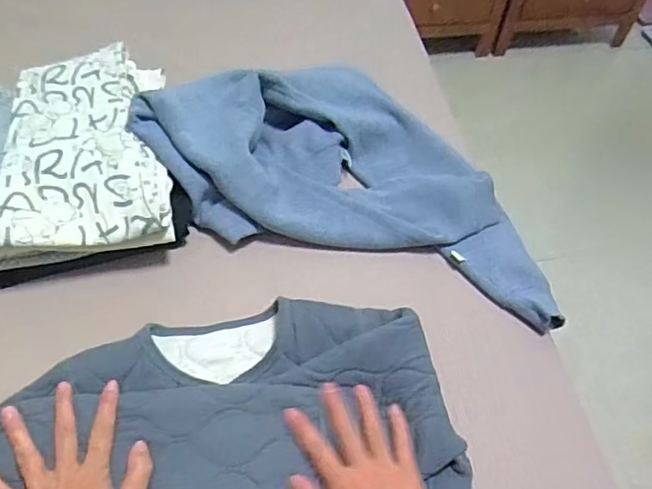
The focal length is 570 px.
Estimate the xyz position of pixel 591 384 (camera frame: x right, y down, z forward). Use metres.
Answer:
(0.583, 0.307, 1.256)

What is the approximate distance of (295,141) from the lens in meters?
0.712

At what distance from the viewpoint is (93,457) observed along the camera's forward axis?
0.492 meters

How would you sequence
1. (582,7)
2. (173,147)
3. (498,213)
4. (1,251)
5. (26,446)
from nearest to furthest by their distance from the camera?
(26,446)
(1,251)
(173,147)
(498,213)
(582,7)

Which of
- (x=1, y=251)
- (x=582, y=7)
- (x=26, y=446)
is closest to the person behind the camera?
(x=26, y=446)

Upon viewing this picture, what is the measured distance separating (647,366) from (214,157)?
114.7 cm

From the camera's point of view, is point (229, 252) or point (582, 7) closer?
point (229, 252)

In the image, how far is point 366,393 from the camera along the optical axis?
0.550 m

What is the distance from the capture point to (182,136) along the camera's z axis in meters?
0.647

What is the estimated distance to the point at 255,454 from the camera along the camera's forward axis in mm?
510

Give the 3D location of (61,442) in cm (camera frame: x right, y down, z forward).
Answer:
(-22.7, 17.0, 49.6)

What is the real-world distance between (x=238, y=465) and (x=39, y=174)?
0.367 metres

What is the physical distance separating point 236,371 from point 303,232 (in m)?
0.178

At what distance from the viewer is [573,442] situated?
60.4 cm

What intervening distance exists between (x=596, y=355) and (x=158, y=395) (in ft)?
3.537

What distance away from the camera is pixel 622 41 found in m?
1.702

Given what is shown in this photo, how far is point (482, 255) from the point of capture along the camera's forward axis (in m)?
0.664

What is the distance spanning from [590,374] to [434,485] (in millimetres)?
908

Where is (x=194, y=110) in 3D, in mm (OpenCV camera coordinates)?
(-153, -156, 669)

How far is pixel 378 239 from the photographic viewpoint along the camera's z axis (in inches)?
26.03

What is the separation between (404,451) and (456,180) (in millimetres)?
336

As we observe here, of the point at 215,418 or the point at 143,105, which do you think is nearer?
the point at 215,418

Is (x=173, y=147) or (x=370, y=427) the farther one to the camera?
(x=173, y=147)
